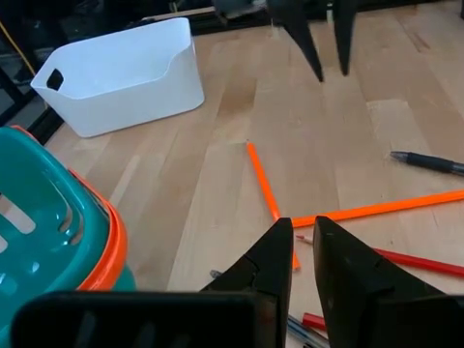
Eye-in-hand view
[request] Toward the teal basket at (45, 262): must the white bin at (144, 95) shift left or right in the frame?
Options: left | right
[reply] left
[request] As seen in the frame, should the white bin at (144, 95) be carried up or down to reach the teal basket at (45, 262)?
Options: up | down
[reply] down
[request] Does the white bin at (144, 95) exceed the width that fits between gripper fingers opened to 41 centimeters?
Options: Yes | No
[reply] No
